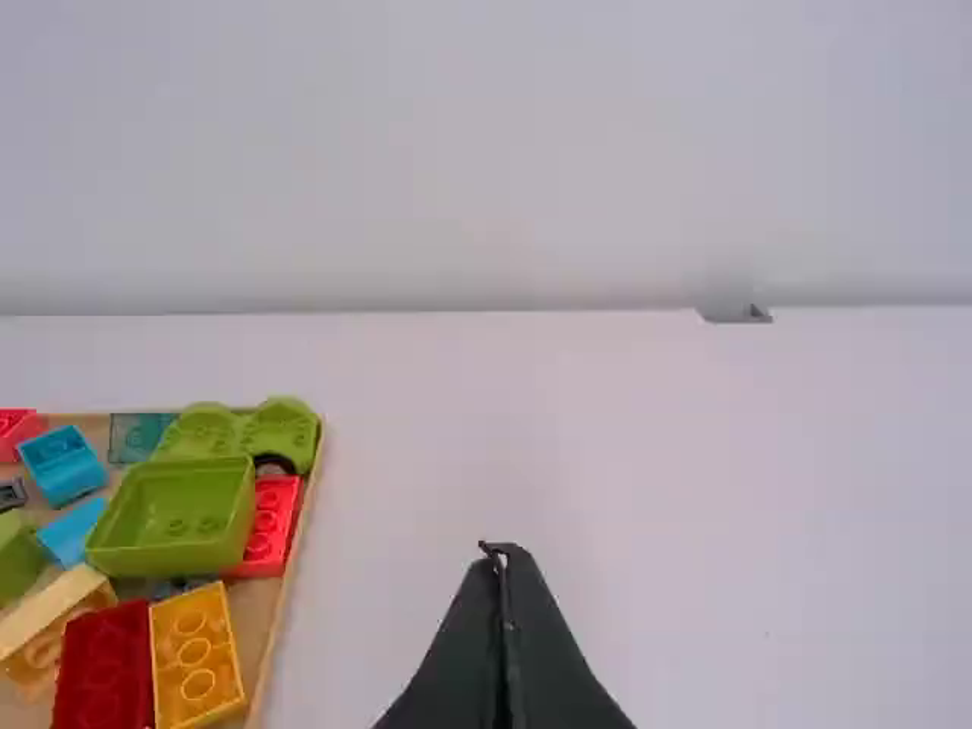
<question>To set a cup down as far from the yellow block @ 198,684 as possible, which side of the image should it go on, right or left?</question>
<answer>right</answer>
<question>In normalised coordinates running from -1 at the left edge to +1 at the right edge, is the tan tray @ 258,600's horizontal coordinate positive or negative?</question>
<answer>negative</answer>
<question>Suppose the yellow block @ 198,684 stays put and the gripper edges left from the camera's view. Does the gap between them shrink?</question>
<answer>yes</answer>
